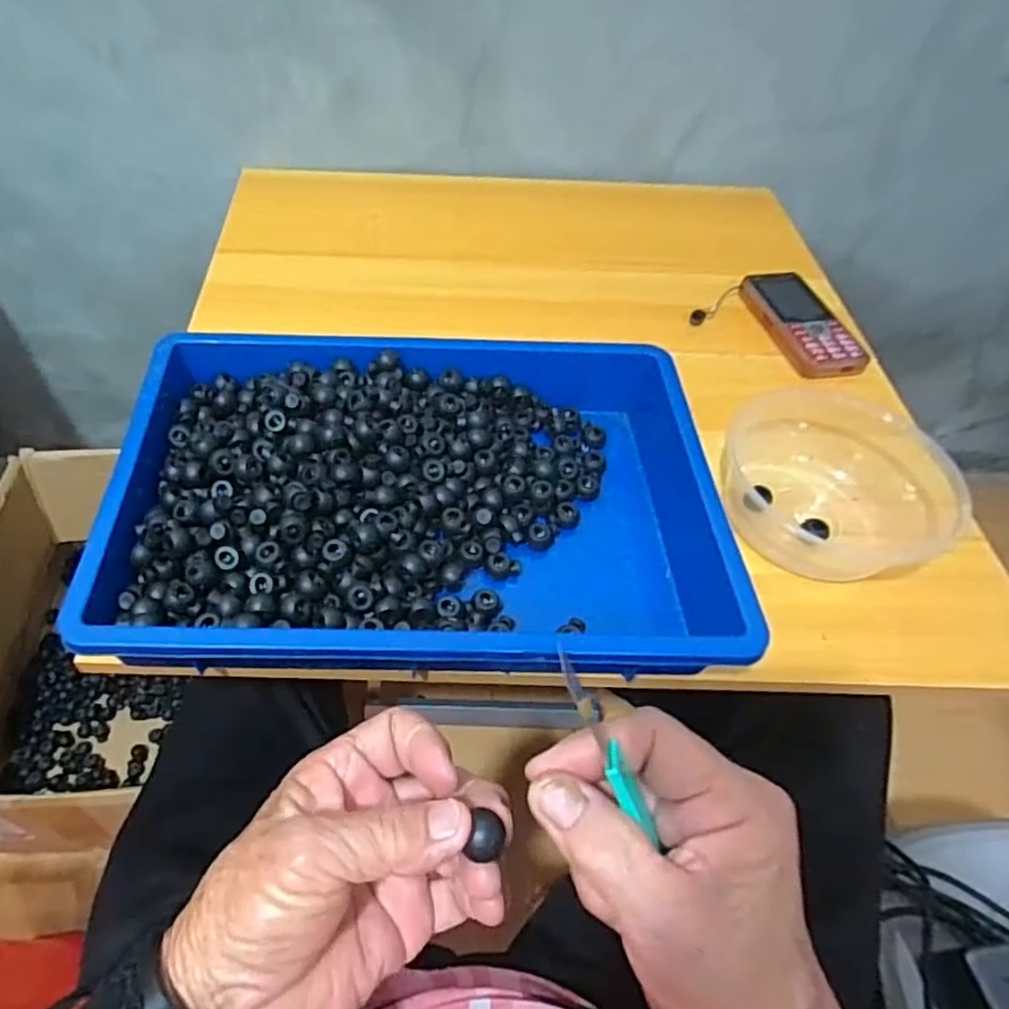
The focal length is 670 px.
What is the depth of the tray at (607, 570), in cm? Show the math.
Endpoints: (66, 597), (765, 615)
Actual span ≈ 46.5 cm
Apparent span = √((765 − 66)² + (615 − 597)²) = 699 px
Distance from the camera = focal length × actual span ÷ apparent span = 670 × 46.5 ÷ 699 = 44.6 cm
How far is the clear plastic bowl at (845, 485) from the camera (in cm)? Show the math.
Endpoints: (720, 488), (968, 488)
Actual span ≈ 17.7 cm
Apparent span = 968 − 720 = 248 px
Distance from the camera = focal length × actual span ÷ apparent span = 670 × 17.7 ÷ 248 = 47.8 cm
